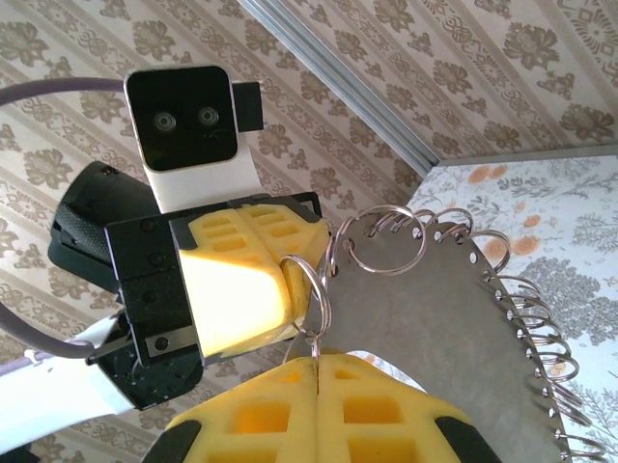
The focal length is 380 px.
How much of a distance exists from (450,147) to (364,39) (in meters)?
0.279

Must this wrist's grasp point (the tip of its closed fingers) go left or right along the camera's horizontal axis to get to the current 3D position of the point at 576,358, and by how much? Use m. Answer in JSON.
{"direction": "right", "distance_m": 0.251}

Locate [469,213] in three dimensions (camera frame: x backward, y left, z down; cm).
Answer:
(-55.6, -23.4, -2.6)

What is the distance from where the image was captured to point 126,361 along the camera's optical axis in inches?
9.84

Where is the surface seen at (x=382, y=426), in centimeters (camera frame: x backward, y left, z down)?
(-6.1, -1.2, 3.2)

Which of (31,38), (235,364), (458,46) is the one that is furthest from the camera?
(235,364)

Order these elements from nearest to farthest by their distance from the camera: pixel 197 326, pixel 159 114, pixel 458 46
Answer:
pixel 197 326
pixel 159 114
pixel 458 46

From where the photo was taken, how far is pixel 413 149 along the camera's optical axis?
815mm

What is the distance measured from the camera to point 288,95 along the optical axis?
2.421 ft

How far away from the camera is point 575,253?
1.376ft

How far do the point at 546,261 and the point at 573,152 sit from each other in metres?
0.186

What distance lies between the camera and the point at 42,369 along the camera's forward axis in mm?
268

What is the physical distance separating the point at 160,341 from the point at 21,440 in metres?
0.205

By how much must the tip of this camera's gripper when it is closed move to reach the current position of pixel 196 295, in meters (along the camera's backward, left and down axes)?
(-0.021, 0.036, -0.016)

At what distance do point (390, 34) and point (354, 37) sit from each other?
82 millimetres

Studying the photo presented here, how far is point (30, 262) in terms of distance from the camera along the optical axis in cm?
63.0

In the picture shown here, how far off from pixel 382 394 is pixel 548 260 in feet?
1.496

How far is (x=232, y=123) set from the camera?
168 mm

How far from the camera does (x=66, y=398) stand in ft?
0.859

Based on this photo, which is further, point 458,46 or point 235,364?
point 235,364

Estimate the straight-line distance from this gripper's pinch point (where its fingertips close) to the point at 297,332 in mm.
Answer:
15

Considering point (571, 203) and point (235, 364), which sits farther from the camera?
point (235, 364)

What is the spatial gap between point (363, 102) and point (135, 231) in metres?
0.687

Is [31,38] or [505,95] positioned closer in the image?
[505,95]

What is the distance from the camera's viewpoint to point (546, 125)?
0.545 metres

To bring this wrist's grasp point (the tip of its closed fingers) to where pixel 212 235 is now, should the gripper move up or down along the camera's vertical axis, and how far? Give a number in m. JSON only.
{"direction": "up", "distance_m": 0.034}

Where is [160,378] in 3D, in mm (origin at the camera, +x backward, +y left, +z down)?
(-253, 102, 100)
